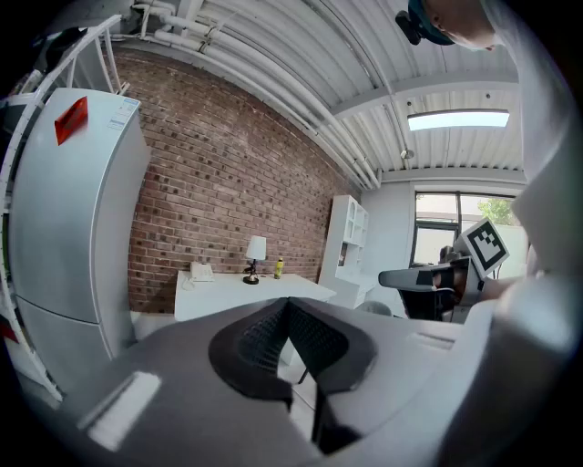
Q1. Depth to the surface at (332, 203), please.
A1. 2.20 m

Q2. Estimate the distance that separates the desk @ (245, 293) and the surface at (332, 203).
A2. 1.89 m

Q3. Let me know how far beyond the surface at (330, 252) the surface at (336, 183) sits along the viewing direction.
A3. 0.31 m

Q4. Quick check: how far is the surface at (330, 252) from the surface at (336, 183)?
A4. 1.21 m

